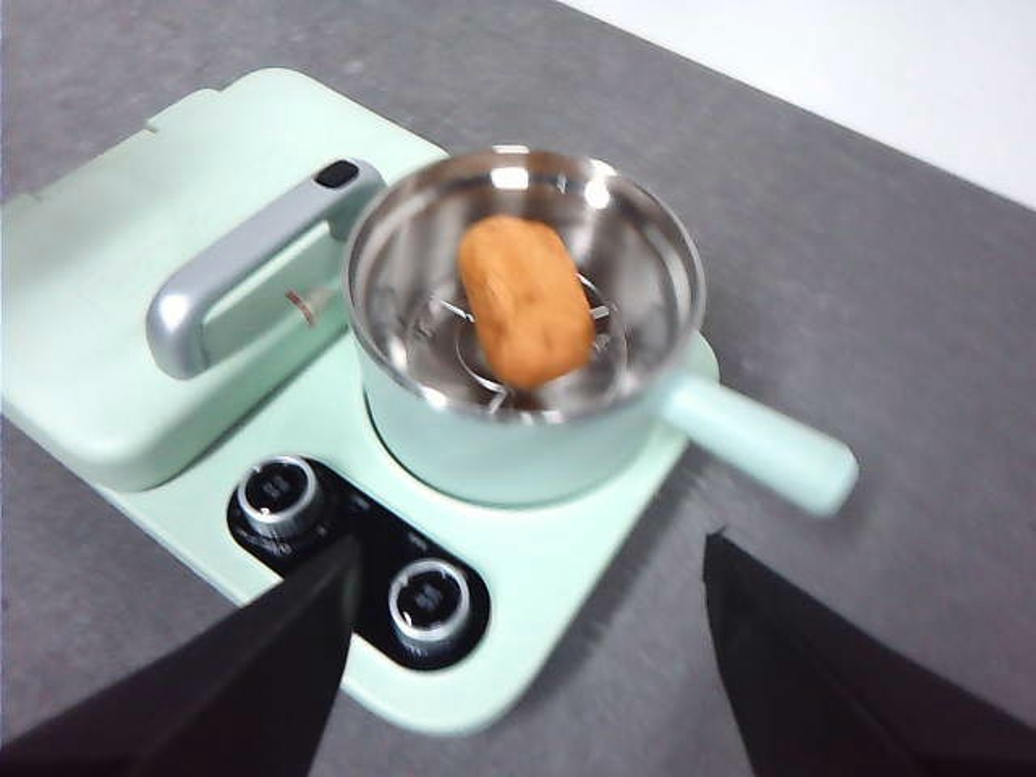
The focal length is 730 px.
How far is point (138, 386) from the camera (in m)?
0.33
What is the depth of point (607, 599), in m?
0.38
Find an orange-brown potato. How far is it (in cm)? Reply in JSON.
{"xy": [534, 324], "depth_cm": 30.8}
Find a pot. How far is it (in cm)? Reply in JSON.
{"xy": [488, 444], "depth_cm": 29.3}
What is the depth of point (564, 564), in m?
0.33
